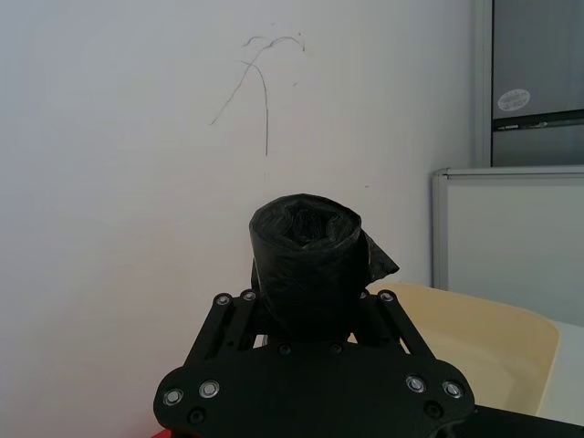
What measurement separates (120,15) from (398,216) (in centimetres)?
56.2

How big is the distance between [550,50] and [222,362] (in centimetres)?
109.0

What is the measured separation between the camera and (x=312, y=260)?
0.128 metres

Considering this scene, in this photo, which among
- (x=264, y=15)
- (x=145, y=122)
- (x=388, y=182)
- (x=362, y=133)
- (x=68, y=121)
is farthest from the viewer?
(x=388, y=182)

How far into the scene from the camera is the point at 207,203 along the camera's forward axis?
38.8 cm

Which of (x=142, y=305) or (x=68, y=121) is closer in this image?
(x=68, y=121)

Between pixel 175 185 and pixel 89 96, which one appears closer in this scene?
pixel 89 96

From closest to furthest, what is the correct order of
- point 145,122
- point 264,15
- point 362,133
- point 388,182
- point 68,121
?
point 68,121, point 145,122, point 264,15, point 362,133, point 388,182

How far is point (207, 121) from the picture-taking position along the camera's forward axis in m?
0.361

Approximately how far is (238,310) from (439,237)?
0.766 m

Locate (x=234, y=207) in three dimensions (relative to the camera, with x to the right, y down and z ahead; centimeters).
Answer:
(-6.6, -1.5, 41.5)

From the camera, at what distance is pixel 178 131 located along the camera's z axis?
0.340 metres

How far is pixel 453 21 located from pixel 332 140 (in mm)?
519

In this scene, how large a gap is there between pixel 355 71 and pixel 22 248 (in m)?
0.463

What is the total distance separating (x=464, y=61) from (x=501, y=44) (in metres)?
0.142

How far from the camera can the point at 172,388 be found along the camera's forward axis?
0.364 feet

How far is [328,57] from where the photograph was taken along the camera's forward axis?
478mm

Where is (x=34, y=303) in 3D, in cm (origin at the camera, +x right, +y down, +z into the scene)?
(-20.0, 6.5, 27.6)

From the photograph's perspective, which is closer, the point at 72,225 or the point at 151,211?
the point at 72,225

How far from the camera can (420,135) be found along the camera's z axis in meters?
0.725

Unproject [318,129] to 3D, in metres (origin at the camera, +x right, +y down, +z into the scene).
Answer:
(0.036, -0.123, 0.486)

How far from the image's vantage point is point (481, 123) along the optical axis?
975 millimetres

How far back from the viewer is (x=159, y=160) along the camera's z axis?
33.4 centimetres
